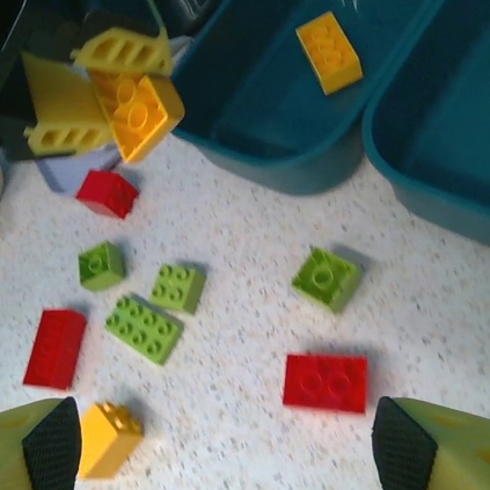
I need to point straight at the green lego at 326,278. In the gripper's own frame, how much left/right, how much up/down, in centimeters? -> 6.6 centimeters to the right / 7.1 centimeters down
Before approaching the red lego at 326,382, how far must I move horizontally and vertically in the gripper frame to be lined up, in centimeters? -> 5.9 centimeters to the right / 11.0 centimeters down
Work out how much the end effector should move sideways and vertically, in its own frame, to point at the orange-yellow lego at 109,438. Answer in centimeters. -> 7.4 centimeters to the left / 16.8 centimeters down
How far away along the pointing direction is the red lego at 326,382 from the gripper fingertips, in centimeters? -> 13.3 centimeters
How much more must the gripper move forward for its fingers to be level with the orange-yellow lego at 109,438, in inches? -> 5.6 inches
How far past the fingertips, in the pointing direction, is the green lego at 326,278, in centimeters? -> 18.5 centimeters
